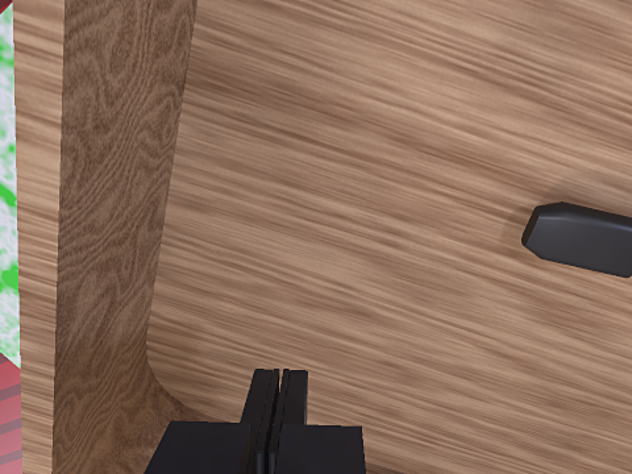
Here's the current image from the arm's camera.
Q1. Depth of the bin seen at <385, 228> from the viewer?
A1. Estimated at 152 mm.

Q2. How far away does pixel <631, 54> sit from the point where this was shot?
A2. Approximately 120 mm.

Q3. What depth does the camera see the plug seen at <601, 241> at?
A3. The depth is 137 mm.

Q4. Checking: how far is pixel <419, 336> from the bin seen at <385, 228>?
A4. I'd say 43 mm.

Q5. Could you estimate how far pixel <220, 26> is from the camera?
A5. 130 mm or so.

